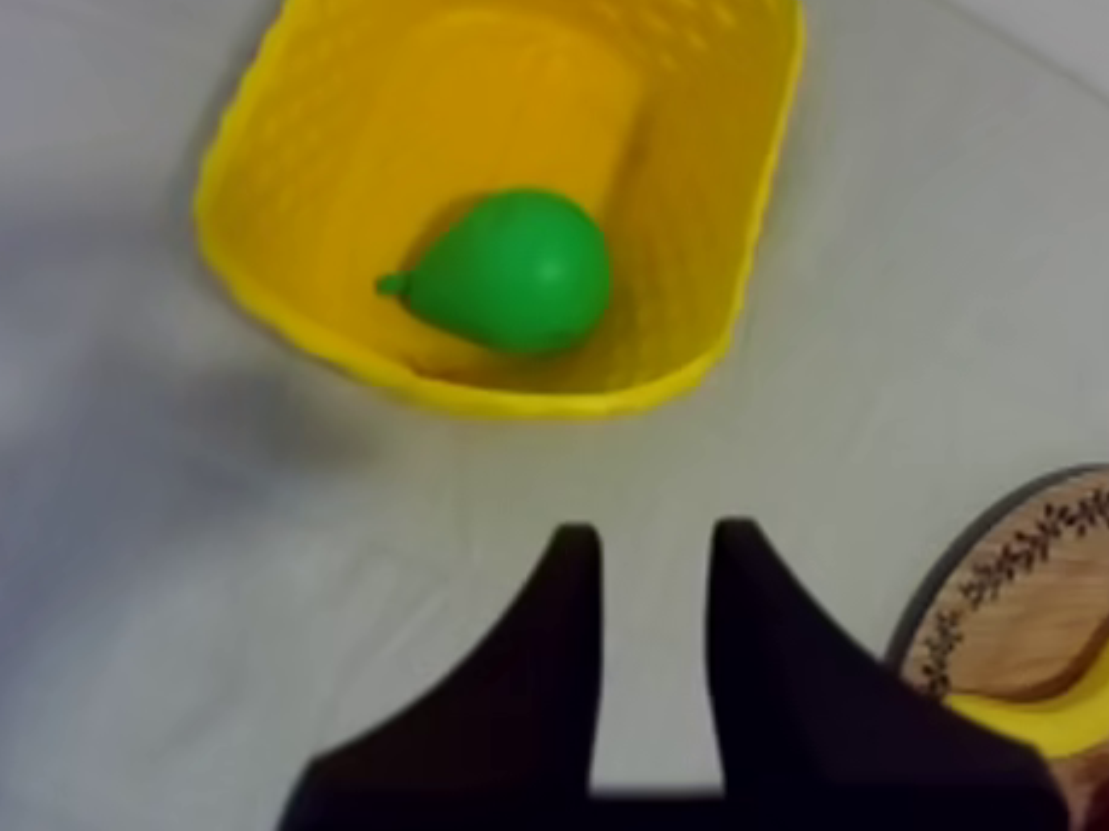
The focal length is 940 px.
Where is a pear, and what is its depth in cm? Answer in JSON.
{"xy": [511, 281], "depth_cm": 35.7}
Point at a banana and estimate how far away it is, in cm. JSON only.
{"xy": [1069, 721], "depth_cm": 41.1}
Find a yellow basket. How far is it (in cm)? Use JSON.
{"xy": [561, 56], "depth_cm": 43.7}
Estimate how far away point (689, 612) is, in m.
0.420
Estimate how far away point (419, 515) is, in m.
0.399
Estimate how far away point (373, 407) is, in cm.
40.3
